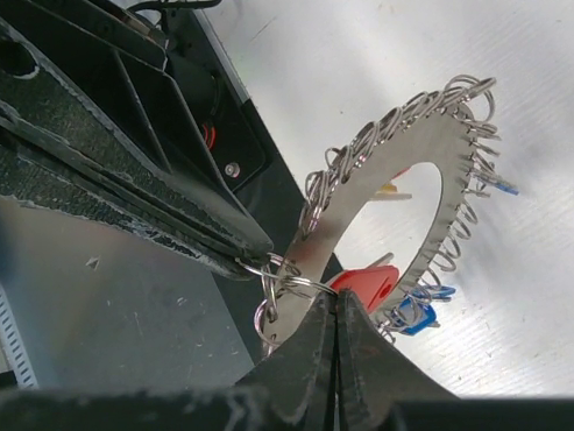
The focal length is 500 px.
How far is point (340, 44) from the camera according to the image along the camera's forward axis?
0.417 meters

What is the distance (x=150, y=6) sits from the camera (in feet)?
1.716

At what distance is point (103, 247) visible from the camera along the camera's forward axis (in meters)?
0.590

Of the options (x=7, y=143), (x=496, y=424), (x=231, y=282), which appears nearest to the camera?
(x=496, y=424)

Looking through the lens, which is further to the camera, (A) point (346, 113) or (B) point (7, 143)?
(A) point (346, 113)

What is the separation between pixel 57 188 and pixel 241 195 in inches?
13.20

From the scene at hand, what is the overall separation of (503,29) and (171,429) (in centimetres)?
37.6

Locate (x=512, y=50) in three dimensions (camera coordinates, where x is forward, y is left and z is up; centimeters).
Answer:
(33.8, -15.7, 11.4)

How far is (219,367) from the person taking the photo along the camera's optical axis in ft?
1.604

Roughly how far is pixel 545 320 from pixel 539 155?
0.113 metres

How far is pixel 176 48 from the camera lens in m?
0.510

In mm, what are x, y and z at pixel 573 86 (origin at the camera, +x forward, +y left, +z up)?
(315, -188, 85)

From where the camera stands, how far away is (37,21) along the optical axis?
0.152 meters

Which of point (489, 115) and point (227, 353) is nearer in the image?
point (489, 115)

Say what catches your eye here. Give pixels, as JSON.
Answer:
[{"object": "blue-tagged key", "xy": [418, 316]}, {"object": "red-tagged key", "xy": [366, 284]}, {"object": "flat grey ring", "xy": [453, 154]}]

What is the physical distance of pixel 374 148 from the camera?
0.553 ft

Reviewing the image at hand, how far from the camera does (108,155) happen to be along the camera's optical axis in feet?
0.456

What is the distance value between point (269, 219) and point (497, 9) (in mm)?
247
